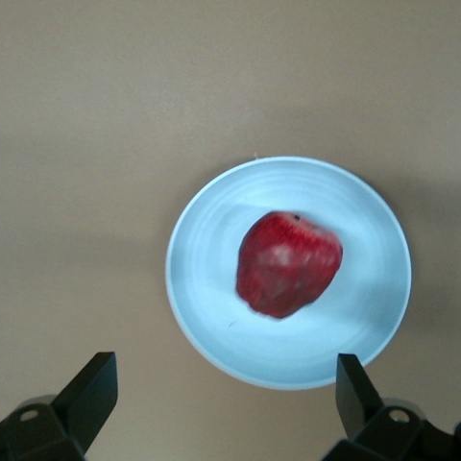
Could you estimate how far the light blue plate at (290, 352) is from the fingertips of the gripper in inches? Reply in plain English.

Close to 7.1 inches.

Move the end effector until it points at the apple — how far in each direction, sideways and vertical in inches? Reply in plain English.

Correction is 1.5 inches to the right and 1.5 inches up.

What is the depth gap between the gripper fingertips and the apple, along the approach direction only in inches? Reply in plain English.

Approx. 3.6 inches.

